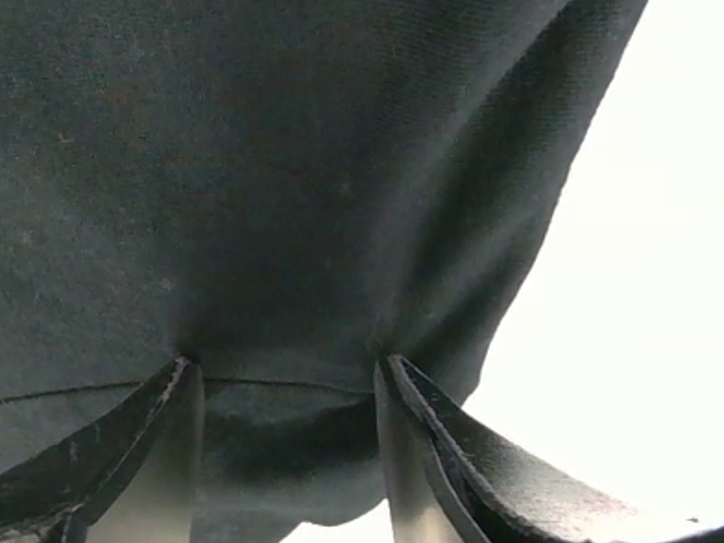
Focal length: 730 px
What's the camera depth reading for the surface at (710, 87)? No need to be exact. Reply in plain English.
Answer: The surface at (710, 87) sits 0.12m from the camera.
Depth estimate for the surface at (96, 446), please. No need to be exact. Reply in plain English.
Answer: From the lens, the surface at (96, 446) is about 0.09m away.
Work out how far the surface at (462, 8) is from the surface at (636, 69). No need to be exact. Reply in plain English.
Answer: The surface at (462, 8) and the surface at (636, 69) sit about 0.04m from each other.
